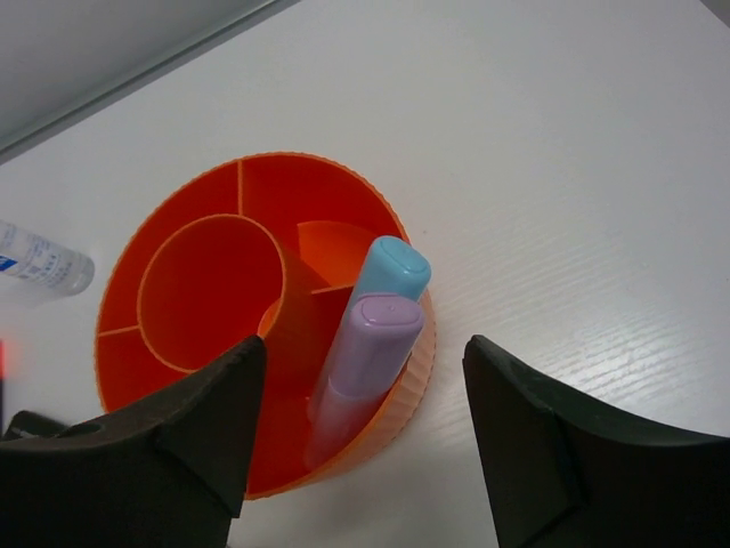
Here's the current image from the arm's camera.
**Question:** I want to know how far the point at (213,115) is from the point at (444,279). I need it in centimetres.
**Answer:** I'd say 23.2 cm.

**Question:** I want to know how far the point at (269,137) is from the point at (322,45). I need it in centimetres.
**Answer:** I'd say 8.9 cm.

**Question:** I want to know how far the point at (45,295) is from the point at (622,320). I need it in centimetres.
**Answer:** I'd say 39.8 cm.

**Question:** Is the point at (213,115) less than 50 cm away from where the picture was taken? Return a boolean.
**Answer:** true

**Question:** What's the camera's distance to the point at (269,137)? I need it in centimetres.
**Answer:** Close to 33.5 cm.

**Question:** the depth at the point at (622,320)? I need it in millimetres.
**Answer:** Roughly 234 mm.

